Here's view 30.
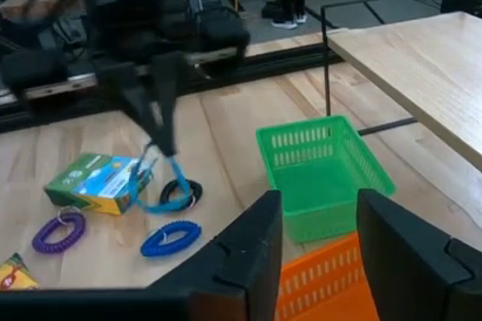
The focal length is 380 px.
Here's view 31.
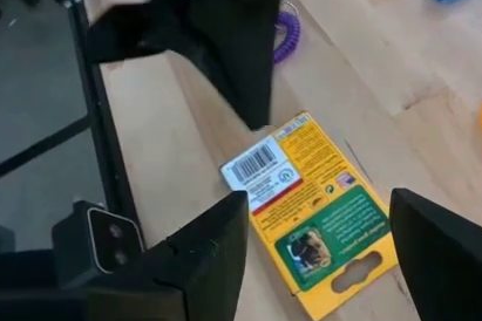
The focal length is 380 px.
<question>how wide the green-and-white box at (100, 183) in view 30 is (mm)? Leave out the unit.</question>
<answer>112</answer>
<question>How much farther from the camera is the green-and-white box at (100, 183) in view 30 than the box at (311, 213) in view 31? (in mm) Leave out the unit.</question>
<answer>210</answer>
